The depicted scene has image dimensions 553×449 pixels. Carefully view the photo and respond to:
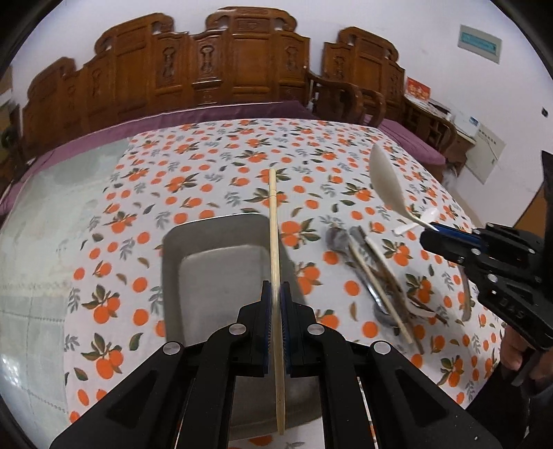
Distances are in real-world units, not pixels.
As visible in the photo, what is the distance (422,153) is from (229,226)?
3.754 ft

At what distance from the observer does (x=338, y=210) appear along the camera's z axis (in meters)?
0.34

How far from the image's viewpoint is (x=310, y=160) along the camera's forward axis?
0.43 metres

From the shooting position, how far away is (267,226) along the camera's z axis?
23.5 centimetres

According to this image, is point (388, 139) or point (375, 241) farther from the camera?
point (388, 139)

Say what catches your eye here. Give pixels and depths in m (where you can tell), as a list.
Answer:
- grey metal tray (172,255): 0.209 m
- pale wooden chopstick (273,220)
- spoon (385,179): 0.145 m

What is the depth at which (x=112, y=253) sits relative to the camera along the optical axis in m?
0.23

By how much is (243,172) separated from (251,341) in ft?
1.13

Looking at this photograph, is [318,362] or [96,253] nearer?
[318,362]

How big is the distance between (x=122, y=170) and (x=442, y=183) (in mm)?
2007

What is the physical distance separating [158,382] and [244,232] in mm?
205

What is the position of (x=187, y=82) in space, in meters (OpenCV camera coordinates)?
(-0.489, -0.844, 0.878)

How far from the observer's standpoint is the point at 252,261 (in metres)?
0.25

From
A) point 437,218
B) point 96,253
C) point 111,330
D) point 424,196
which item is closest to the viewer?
point 111,330

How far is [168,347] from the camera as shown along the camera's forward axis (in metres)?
0.07

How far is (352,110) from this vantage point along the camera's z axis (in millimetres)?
689

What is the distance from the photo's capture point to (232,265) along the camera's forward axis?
9.73 inches

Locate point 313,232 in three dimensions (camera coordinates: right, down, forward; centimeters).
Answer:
(5.3, -0.3, 29.8)
